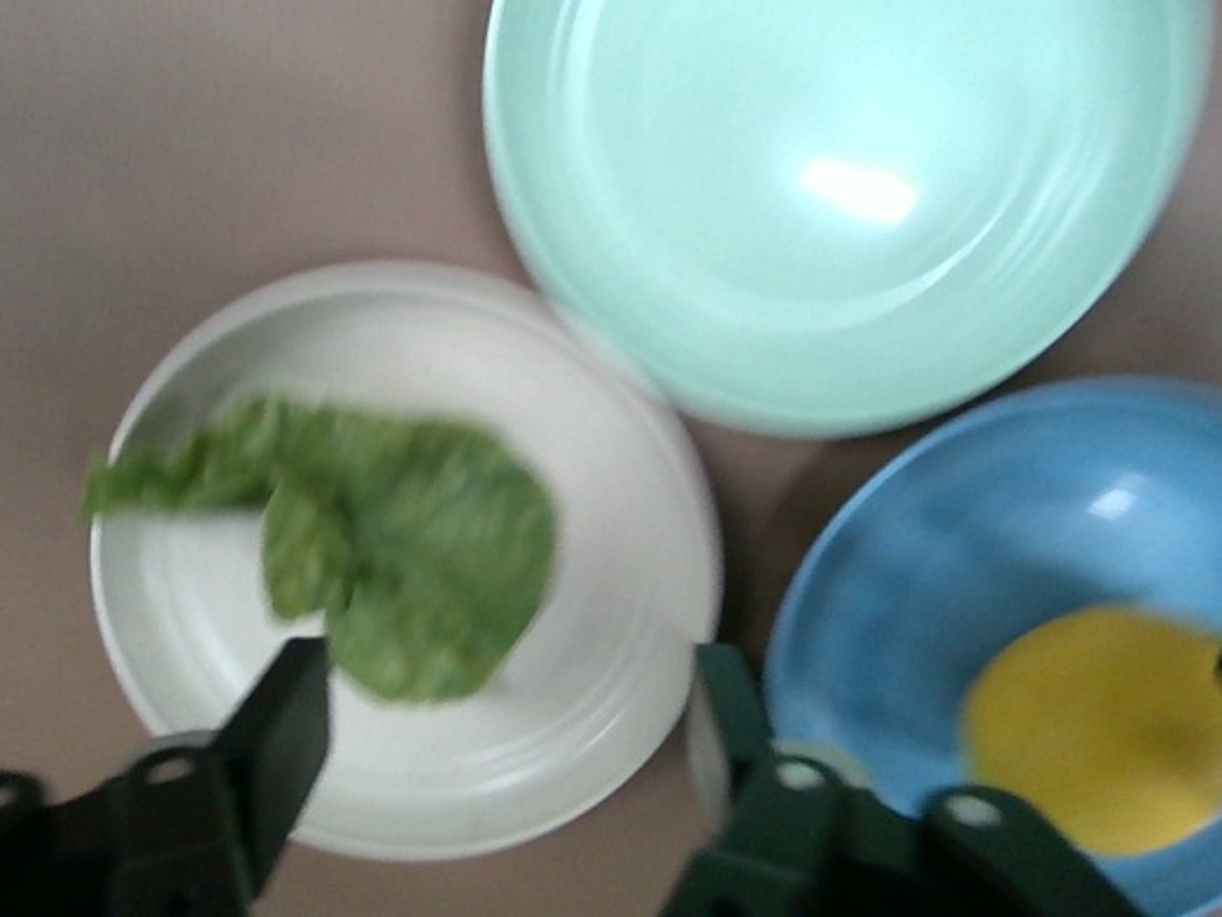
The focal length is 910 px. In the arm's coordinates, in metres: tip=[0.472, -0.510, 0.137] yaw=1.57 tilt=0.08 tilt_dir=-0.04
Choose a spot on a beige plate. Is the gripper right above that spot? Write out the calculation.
Beige plate: pixel (607, 733)
Going straight down, the gripper lands at: (536, 492)
Error right in the image ≈ 0.022 m
Error up in the image ≈ -0.083 m
Image right, in the arm's axes = (cos(yaw), sin(yaw)) = (cos(1.57), sin(1.57)) = (0.001, 1.000)
Image up, in the arm's axes = (-sin(yaw), cos(yaw)) = (-1.000, 0.001)
Move = error right × image right + error up × image up = 0.022 × (0.001, 1.000) + (-0.083) × (-1.000, 0.001) = (0.083, 0.022) m
Target = tip + move = (0.472, -0.510) + (0.083, 0.022) = (0.555, -0.488) m
Distance to move = √(0.083² + 0.022²) = 0.086 m
Lined up (within 0.02 m)? 0.086 ≥ 0.02, so no
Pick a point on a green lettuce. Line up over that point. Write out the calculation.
Green lettuce: pixel (399, 544)
Going straight down, the gripper lands at: (536, 492)
Error right in the image ≈ -0.044 m
Error up in the image ≈ -0.015 m
Image right, in the arm's axes = (cos(yaw), sin(yaw)) = (cos(1.57), sin(1.57)) = (0.001, 1.000)
Image up, in the arm's axes = (-sin(yaw), cos(yaw)) = (-1.000, 0.001)
Move = error right × image right + error up × image up = -0.044 × (0.001, 1.000) + (-0.015) × (-1.000, 0.001) = (0.015, -0.044) m
Target = tip + move = (0.472, -0.510) + (0.015, -0.044) = (0.487, -0.554) m
Distance to move = √(0.015² + (-0.044)²) = 0.046 m
Lined up before the move (within 0.02 m)? 0.046 ≥ 0.02, so no
